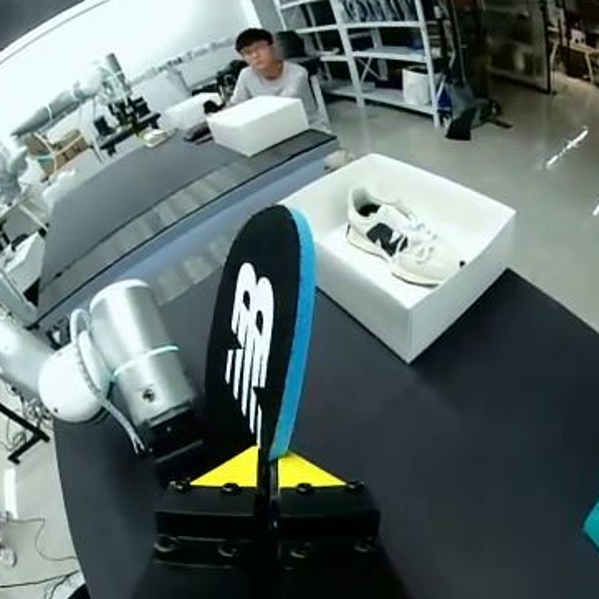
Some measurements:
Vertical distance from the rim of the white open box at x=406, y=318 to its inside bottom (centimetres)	13.9 centimetres
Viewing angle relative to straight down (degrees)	45°
